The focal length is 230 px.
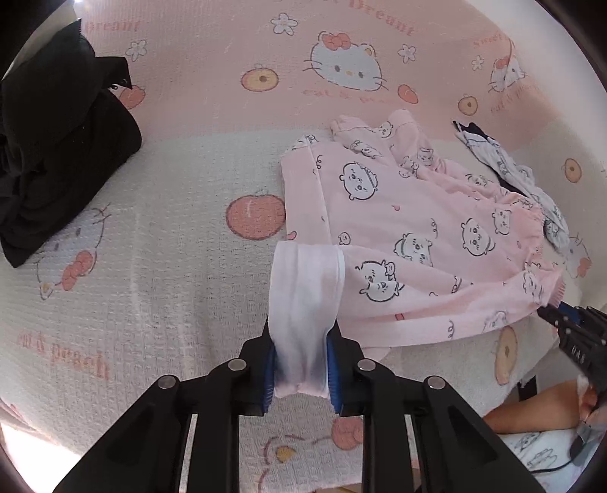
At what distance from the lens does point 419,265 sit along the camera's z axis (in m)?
0.177

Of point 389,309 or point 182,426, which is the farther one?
point 389,309

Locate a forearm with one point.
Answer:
(531, 413)

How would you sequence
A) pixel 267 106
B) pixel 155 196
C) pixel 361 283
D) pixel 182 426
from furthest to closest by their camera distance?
pixel 267 106 > pixel 155 196 > pixel 361 283 > pixel 182 426

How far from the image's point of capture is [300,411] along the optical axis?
0.128 metres

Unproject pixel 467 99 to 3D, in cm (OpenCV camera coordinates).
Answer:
(44.9, -42.8, 39.8)

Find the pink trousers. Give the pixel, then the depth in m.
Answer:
[410, 235], 0.191 m

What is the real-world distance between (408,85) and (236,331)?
591mm

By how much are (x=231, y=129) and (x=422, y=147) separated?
25.5 cm

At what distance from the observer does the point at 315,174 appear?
0.678ft

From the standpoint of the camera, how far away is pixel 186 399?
63 mm

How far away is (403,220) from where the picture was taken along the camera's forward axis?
197 mm

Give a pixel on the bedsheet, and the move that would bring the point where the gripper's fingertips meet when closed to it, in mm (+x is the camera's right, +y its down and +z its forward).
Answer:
(152, 266), offset (-125, -28, 35)

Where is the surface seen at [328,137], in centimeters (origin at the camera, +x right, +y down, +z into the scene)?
(3.5, -16.0, 27.9)

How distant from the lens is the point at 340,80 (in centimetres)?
35.6

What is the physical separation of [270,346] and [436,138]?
43.9 cm

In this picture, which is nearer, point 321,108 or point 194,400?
point 194,400

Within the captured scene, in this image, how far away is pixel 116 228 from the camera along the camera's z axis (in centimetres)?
17.8

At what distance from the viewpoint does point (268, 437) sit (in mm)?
117

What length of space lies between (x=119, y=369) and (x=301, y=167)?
239 millimetres
